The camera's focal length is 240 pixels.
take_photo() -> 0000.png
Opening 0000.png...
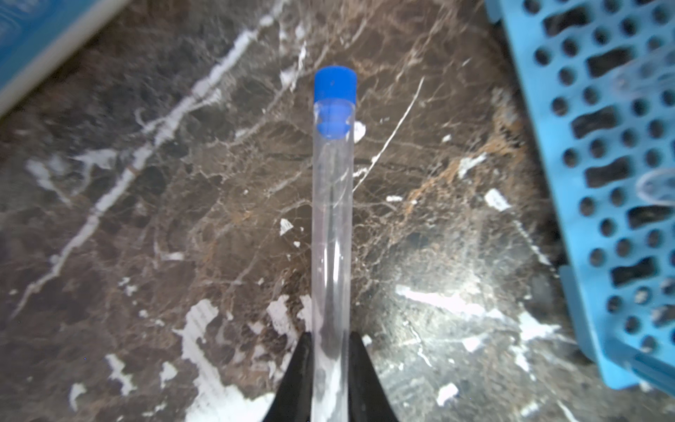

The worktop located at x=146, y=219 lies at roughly 111 millimeters from the camera.
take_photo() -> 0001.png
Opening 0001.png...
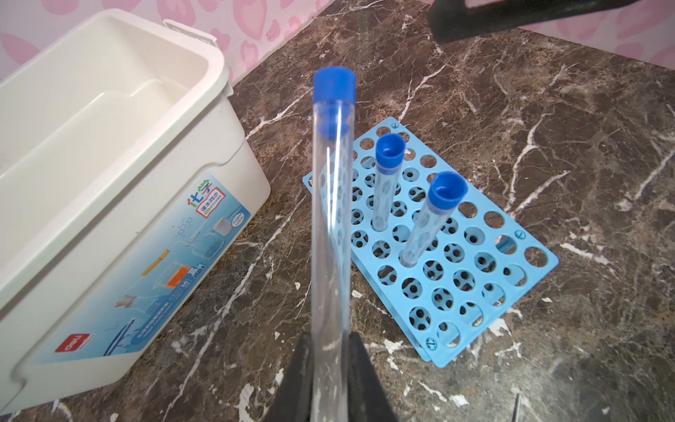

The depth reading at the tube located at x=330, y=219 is 81 millimeters.
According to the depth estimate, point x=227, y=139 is 217 millimeters from the camera.
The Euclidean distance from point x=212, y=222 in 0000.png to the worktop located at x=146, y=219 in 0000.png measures 31 millimeters.
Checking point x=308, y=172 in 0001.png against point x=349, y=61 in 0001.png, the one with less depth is point x=308, y=172 in 0001.png.
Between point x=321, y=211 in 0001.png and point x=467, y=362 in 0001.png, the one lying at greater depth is point x=467, y=362 in 0001.png.
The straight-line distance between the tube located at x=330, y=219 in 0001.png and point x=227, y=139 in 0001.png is 177 millimeters.
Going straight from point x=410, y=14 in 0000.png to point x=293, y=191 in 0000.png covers 90 millimeters.
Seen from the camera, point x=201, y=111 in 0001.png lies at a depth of 183 millimeters.
